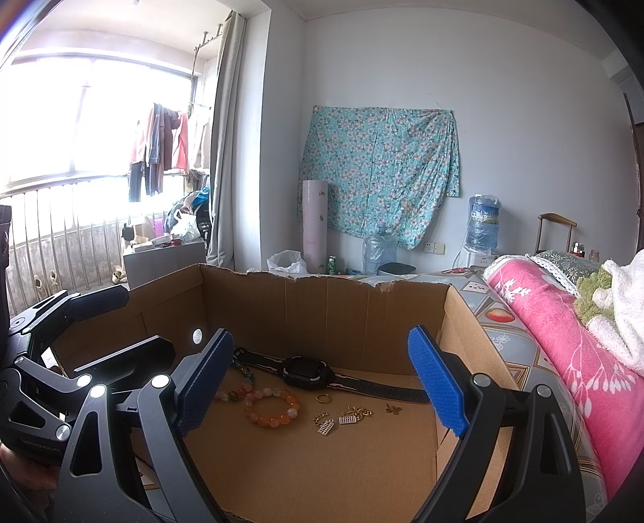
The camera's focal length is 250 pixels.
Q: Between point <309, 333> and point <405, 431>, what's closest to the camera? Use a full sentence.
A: Comparing point <309, 333> with point <405, 431>, the nearer to the camera is point <405, 431>.
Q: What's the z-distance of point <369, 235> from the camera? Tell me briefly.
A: The camera depth at point <369, 235> is 1.930 m.
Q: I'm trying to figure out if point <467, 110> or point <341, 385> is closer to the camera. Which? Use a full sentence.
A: From the camera's viewpoint, the closer of point <467, 110> and point <341, 385> is point <341, 385>.
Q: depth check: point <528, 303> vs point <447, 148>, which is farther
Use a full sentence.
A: Of point <528, 303> and point <447, 148>, the more remote from the camera is point <447, 148>.
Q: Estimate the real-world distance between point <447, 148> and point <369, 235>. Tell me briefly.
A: The distance from point <447, 148> to point <369, 235> is 0.966 m.
